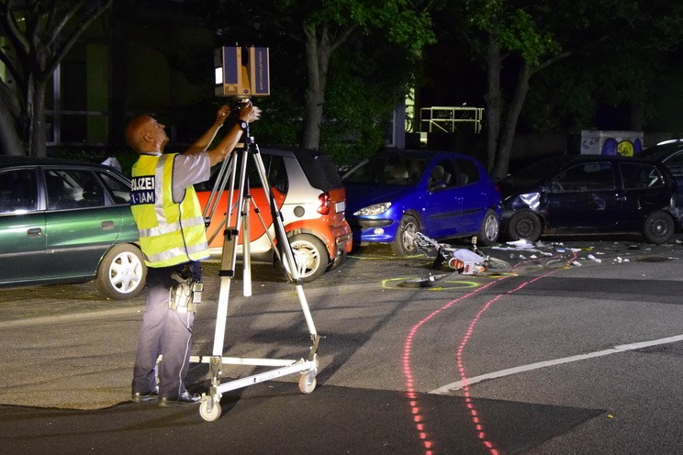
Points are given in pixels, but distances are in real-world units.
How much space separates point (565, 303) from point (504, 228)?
271 inches

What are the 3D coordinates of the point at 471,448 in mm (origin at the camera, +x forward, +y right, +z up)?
(6128, 720, -1223)

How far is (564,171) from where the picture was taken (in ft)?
61.0

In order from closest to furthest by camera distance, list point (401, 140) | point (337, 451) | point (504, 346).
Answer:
1. point (337, 451)
2. point (504, 346)
3. point (401, 140)

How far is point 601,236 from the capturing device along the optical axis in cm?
2048

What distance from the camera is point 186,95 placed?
26611 millimetres

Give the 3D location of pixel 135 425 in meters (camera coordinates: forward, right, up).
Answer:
(6.60, -1.22, -1.17)

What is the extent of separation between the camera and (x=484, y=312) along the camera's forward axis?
11040 millimetres

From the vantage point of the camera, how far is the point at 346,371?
8127 mm

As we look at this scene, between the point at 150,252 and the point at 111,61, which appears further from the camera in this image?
the point at 111,61

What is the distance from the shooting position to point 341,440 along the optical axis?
628cm

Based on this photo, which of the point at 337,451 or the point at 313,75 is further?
the point at 313,75

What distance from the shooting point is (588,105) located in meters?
31.8

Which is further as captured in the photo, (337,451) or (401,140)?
(401,140)

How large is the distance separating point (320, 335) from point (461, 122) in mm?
29266

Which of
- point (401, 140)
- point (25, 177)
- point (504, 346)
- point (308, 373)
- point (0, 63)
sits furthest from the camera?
point (401, 140)

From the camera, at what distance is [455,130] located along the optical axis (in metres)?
38.0

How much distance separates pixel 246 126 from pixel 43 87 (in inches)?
423

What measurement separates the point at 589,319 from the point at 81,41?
17.3 metres

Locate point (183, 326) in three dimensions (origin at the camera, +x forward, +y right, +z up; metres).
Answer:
(6.69, -0.95, -0.59)

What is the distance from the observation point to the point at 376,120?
23.6m

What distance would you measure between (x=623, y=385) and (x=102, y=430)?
356 cm

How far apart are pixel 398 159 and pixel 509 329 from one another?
720cm
